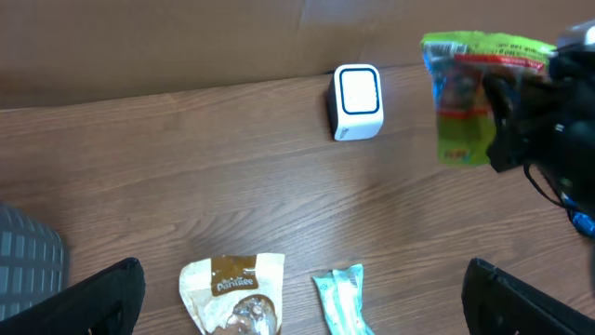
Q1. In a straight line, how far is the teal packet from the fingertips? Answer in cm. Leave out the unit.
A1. 42.5

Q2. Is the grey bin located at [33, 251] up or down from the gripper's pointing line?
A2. down

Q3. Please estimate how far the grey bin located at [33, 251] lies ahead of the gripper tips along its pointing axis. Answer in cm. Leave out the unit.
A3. 20.7

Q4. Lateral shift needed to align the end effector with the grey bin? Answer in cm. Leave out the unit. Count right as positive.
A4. -32.0

